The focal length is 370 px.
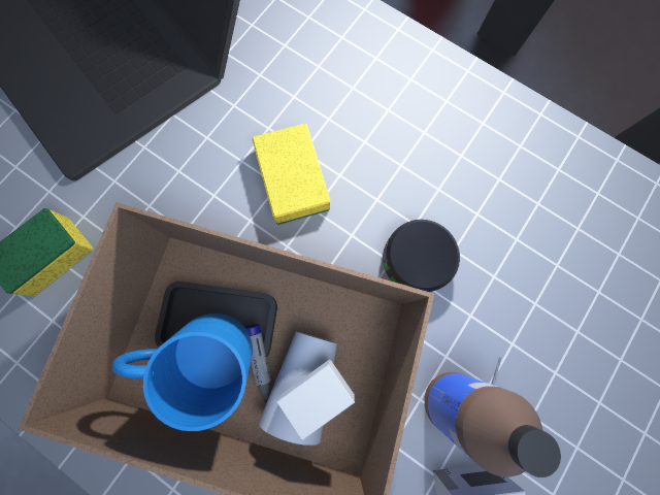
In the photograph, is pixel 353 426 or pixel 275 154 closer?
pixel 353 426

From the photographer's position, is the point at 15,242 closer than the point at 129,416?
No

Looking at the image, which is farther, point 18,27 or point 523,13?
point 523,13

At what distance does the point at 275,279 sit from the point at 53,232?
25.3 centimetres

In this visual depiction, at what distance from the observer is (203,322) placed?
1.104 ft

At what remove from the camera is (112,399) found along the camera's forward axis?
41.1 cm

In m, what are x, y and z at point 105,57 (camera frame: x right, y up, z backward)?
(-0.298, 0.253, -0.490)

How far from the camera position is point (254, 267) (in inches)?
17.53

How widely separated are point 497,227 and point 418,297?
0.617ft

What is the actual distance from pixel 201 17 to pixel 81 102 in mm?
190

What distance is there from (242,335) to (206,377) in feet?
0.226

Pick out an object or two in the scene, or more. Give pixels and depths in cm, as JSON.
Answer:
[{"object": "block", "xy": [316, 399], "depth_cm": 32.8}, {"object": "bottle", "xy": [491, 426], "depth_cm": 28.5}, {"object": "sponge", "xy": [39, 253], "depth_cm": 40.7}, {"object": "mug", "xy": [194, 372], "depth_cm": 37.7}]

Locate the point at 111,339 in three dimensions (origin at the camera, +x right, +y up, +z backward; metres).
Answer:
(-0.229, -0.097, -0.388)

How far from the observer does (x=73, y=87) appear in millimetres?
481

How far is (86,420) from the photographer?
340 millimetres

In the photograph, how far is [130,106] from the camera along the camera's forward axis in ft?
1.564

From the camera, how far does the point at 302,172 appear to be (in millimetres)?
439

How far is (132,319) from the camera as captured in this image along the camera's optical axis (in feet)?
1.370
